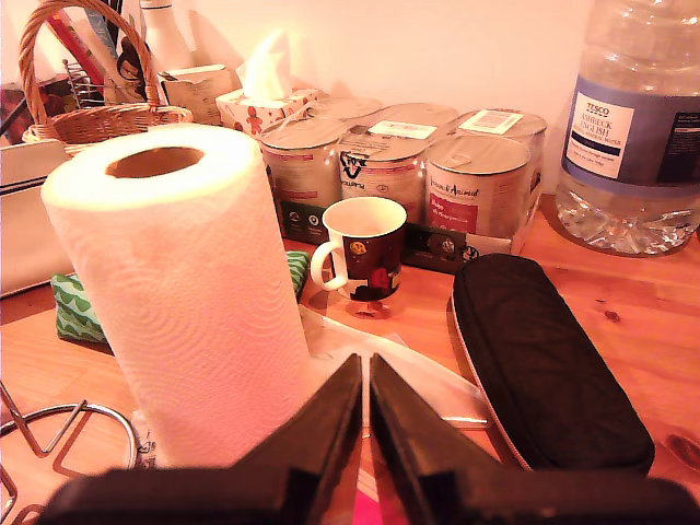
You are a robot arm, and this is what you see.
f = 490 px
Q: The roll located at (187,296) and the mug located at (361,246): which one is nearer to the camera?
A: The roll.
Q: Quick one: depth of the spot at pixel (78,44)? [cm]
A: 74 cm.
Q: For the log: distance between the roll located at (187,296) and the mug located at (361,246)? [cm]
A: 23 cm.
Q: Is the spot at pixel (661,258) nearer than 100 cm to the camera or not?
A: Yep.
